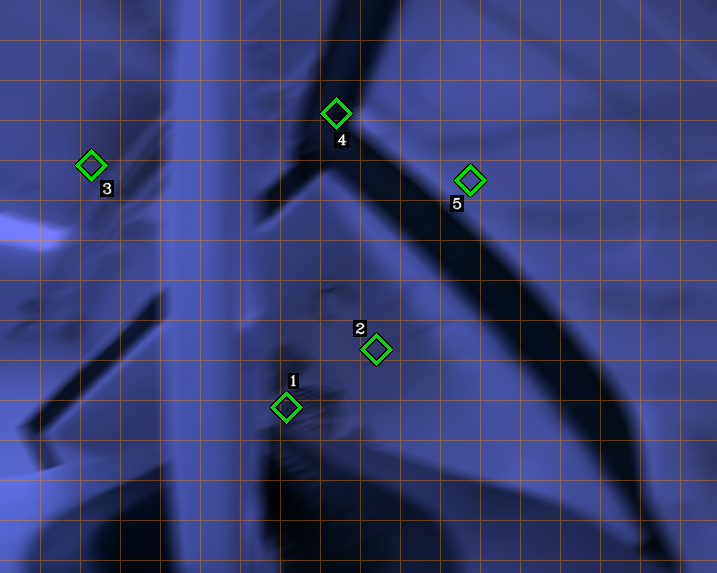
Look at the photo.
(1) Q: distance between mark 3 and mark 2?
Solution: Straight line: 291.2 centimeters.
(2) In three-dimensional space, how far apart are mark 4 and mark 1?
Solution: Best guess: 37.4 centimeters.
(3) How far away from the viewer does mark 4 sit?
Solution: 20.8 centimeters or so.
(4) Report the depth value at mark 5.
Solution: Depth: 18.9 centimeters.
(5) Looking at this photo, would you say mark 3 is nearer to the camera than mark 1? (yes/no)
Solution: No.
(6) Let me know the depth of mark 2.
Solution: The depth is 45.6 centimeters.
